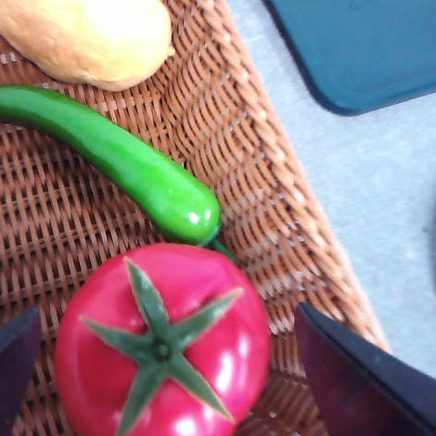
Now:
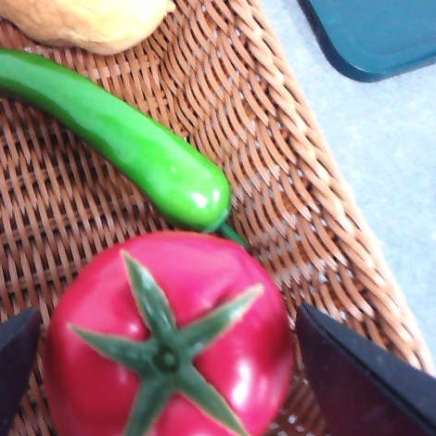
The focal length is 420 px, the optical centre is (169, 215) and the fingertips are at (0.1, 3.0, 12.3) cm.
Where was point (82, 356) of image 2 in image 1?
[90, 346]
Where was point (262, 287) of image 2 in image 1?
[243, 290]
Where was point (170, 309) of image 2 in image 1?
[165, 307]
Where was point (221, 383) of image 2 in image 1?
[206, 370]
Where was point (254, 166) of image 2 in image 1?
[242, 189]
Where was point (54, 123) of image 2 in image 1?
[67, 149]
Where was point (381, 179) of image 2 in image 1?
[359, 202]
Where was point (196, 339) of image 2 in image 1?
[185, 332]
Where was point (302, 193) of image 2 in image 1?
[282, 213]
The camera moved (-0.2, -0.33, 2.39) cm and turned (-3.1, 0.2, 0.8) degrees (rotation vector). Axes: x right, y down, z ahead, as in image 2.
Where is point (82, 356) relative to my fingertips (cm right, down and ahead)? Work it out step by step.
In image 1: (90, 346)
Lens distortion: small
Without the rotation = (90, 346) rotated by (3.1, -0.2, -0.8) degrees = (91, 323)
Disparity in y = 323 - 356 = -33 px
Pixels from centre = 323 - 215 = 108 px
Depth = (focal length * move down - pixels from centre * move ahead) / disparity = (420 * (-0.33) - 108 * 2.39) / (-33) = (-138.6 - 258.12) / (-33) = -396.72 / (-33) = 12.0 cm
Right of the camera = (x - centre x) * depth / focal length = (82 - 169) * 12.0 / 420 = -2.5 cm
Down from the camera = (y - centre y) * depth / focal length = (356 - 215) * 12.0 / 420 = 4.0 cm
From the fingertips = (right, down, depth) - fingertips = (-2.5, 4.0, 12.0) - (0.1, 3.0, 12.3) = (-2.6, 1.0, -0.3) cm
Would the fingertips close on that exact spot? maybe
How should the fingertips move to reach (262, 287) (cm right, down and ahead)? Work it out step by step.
In image 1: (243, 290)
Lens distortion: small
Without the rotation = (243, 290) rotated by (3.1, -0.2, -0.8) degrees = (242, 266)
Disparity in y = 266 - 287 = -21 px
Pixels from centre = 266 - 215 = 51 px
Depth = (focal length * move down - pixels from centre * move ahead) / disparity = (420 * (-0.33) - 51 * 2.39) / (-21) = (-138.6 - 121.89) / (-21) = -260.49 / (-21) = 12.4 cm
Right of the camera = (x - centre x) * depth / focal length = (262 - 169) * 12.4 / 420 = 2.7 cm
Down from the camera = (y - centre y) * depth / focal length = (287 - 215) * 12.4 / 420 = 2.1 cm
From the fingertips = (right, down, depth) - fingertips = (2.7, 2.1, 12.4) - (0.1, 3.0, 12.3) = (2.6, -0.9, 0.1) cm
Would the fingertips close on that exact spot? maybe
